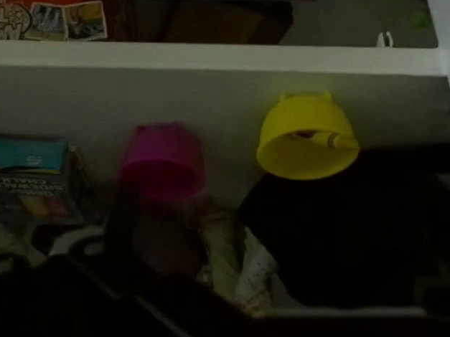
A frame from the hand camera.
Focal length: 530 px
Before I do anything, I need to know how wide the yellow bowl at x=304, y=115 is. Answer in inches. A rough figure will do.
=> Around 2 inches.
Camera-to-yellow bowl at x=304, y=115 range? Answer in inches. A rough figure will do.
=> Around 12 inches.
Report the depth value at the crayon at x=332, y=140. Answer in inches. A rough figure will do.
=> Around 12 inches.
